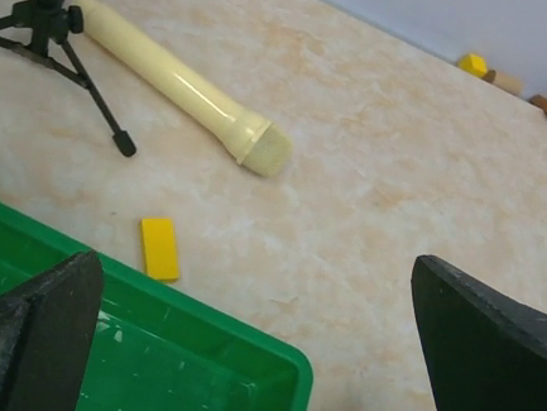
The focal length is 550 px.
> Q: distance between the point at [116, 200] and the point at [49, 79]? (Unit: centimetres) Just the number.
12.3
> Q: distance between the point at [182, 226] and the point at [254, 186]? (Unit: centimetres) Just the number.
8.4
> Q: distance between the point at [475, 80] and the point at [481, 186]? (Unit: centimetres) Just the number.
17.8
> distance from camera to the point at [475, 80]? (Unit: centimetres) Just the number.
74.2
